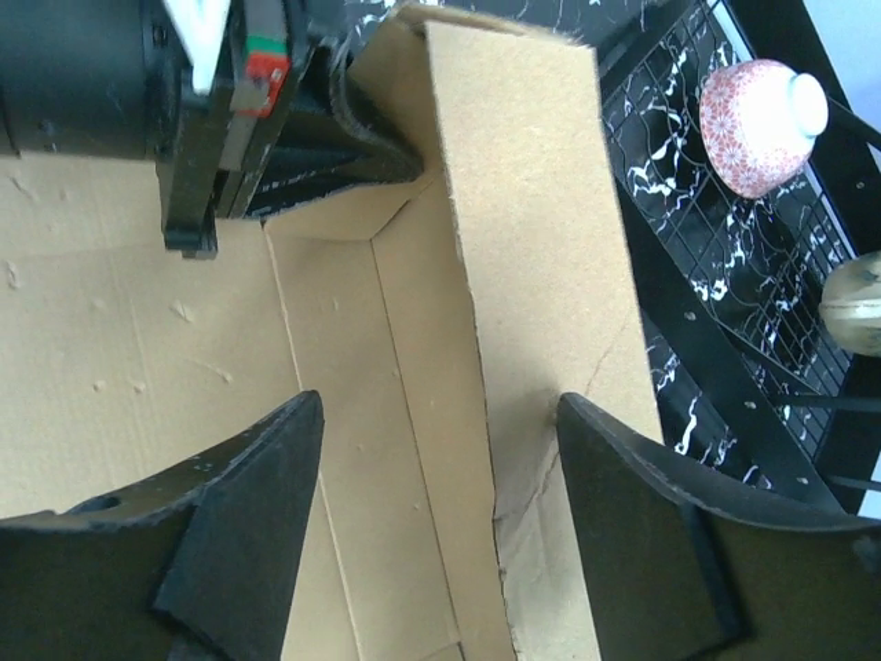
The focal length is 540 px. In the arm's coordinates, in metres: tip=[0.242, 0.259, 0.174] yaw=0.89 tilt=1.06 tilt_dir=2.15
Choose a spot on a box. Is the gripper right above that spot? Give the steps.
Box: at (415, 375)
Going straight down, the gripper lands at: (302, 402)
Offset right in the image: about 0.057 m
Offset up in the image: about 0.015 m
Image right, in the arm's axes = (cos(yaw), sin(yaw)) = (cos(0.89), sin(0.89)) = (0.629, 0.777)
Image up, in the arm's axes = (-sin(yaw), cos(yaw)) = (-0.777, 0.629)
Move = offset right * image right + offset up * image up = 0.057 * (0.629, 0.777) + 0.015 * (-0.777, 0.629) = (0.024, 0.054) m
Goal = tip + move = (0.242, 0.259) + (0.024, 0.054) = (0.266, 0.313) m
Distance to move = sqrt(0.024^2 + 0.054^2) = 0.059 m
Lined up (within 0.02 m)? 0.059 >= 0.02, so no
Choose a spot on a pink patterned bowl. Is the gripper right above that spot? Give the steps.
Pink patterned bowl: at (763, 110)
Going straight down, the gripper lands at: (302, 402)
Offset right in the image: about 0.337 m
Offset up in the image: about 0.223 m
Image right, in the arm's axes = (cos(yaw), sin(yaw)) = (cos(0.89), sin(0.89)) = (0.629, 0.777)
Image up, in the arm's axes = (-sin(yaw), cos(yaw)) = (-0.777, 0.629)
Move = offset right * image right + offset up * image up = 0.337 * (0.629, 0.777) + 0.223 * (-0.777, 0.629) = (0.039, 0.402) m
Goal = tip + move = (0.242, 0.259) + (0.039, 0.402) = (0.281, 0.661) m
Distance to move = sqrt(0.039^2 + 0.402^2) = 0.404 m
Lined up (within 0.02 m)? 0.404 >= 0.02, so no
